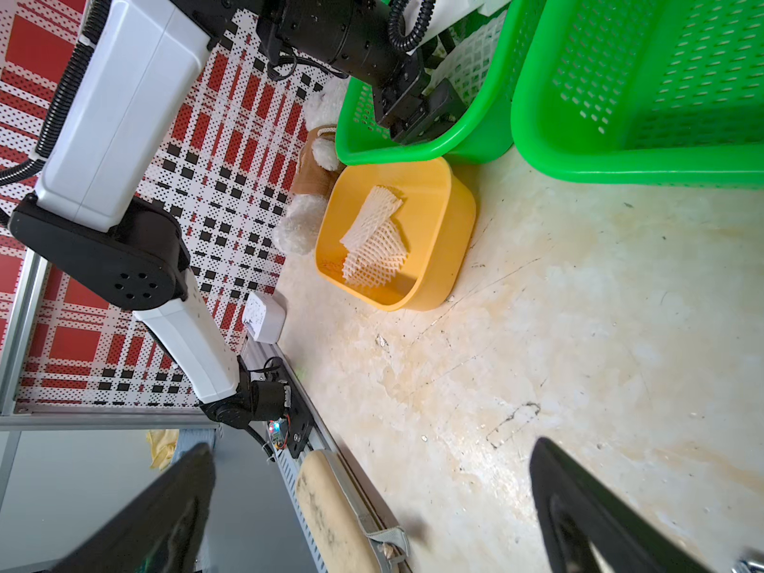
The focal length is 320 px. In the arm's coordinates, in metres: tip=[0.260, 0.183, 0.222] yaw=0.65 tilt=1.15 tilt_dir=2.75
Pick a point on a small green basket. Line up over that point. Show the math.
Small green basket: pixel (665, 92)
Going straight down, the gripper lands at: (601, 454)
Error right in the picture ≈ 0.108 m
Error up in the picture ≈ 0.231 m
Picture right, in the arm's axes = (cos(yaw), sin(yaw)) = (cos(0.65), sin(0.65)) = (0.796, 0.605)
Picture up, in the arm's axes = (-sin(yaw), cos(yaw)) = (-0.605, 0.796)
Move = error right × picture right + error up × picture up = 0.108 × (0.796, 0.605) + 0.231 × (-0.605, 0.796) = (-0.054, 0.249) m
New position = tip + move = (0.260, 0.183) + (-0.054, 0.249) = (0.206, 0.432) m
Distance to move = √((-0.054)² + 0.249²) = 0.255 m
Lined up already (within 0.02 m)? 0.255 ≥ 0.02, so no
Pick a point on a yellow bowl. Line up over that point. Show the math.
Yellow bowl: pixel (446, 233)
Going straight down, the gripper lands at: (601, 454)
Error right in the picture ≈ -0.067 m
Error up in the picture ≈ 0.179 m
Picture right, in the arm's axes = (cos(yaw), sin(yaw)) = (cos(0.65), sin(0.65)) = (0.796, 0.605)
Picture up, in the arm's axes = (-sin(yaw), cos(yaw)) = (-0.605, 0.796)
Move = error right × picture right + error up × picture up = -0.067 × (0.796, 0.605) + 0.179 × (-0.605, 0.796) = (-0.162, 0.102) m
New position = tip + move = (0.260, 0.183) + (-0.162, 0.102) = (0.098, 0.285) m
Distance to move = √((-0.162)² + 0.102²) = 0.191 m
Lined up already (within 0.02 m)? 0.191 ≥ 0.02, so no
